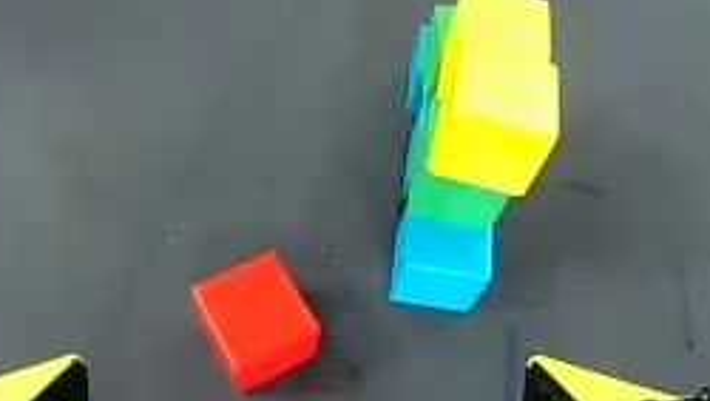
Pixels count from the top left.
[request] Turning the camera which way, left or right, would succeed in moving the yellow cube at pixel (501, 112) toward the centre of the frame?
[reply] right
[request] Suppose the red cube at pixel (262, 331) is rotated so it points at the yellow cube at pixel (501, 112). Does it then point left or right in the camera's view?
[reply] right
